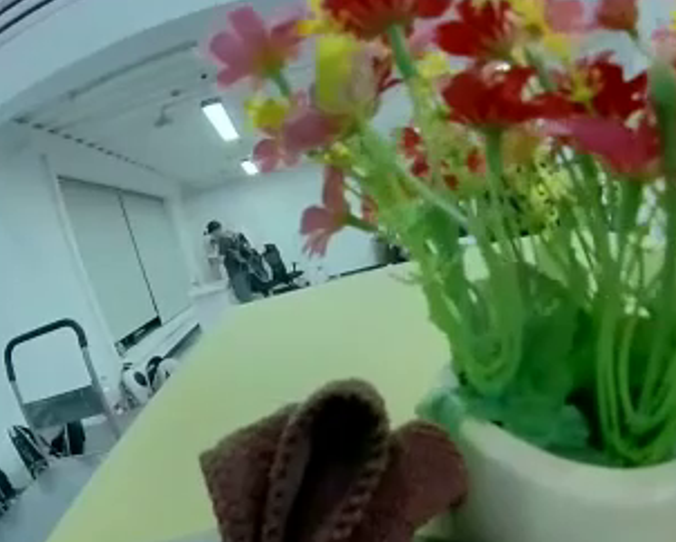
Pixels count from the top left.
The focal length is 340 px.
The actual distance between the point at column 115, row 207 and the point at column 110, row 77 is close to 7.3 feet.
The distance from the point at column 66, row 437 to the point at column 126, row 79 is 9.2 feet.
Relative to the camera, the point at column 19, row 238 sits at a depth of 7.0 feet.
From the lens, the point at column 110, row 77 is about 7.8 feet away.
